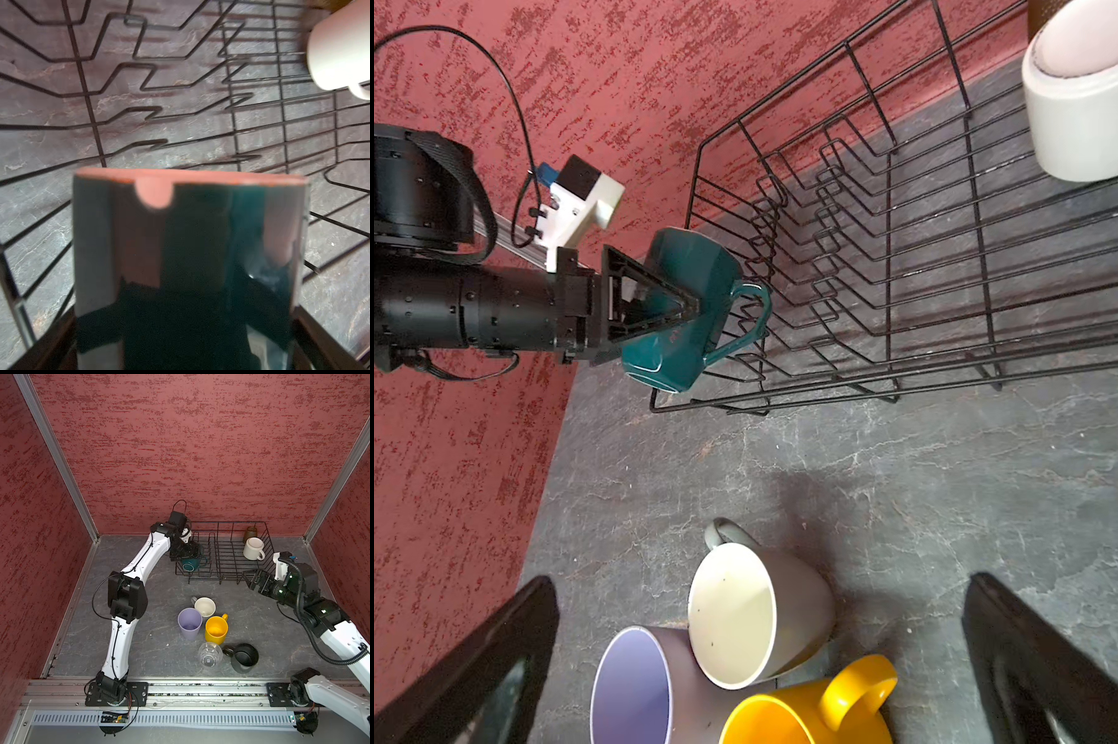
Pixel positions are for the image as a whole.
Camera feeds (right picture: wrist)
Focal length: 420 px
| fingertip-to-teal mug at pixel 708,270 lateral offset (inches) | left by 1.3 |
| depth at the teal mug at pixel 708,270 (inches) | 13.1 |
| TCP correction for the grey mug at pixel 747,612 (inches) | left by 0.1, then down by 9.3 |
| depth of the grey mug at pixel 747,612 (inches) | 13.4 |
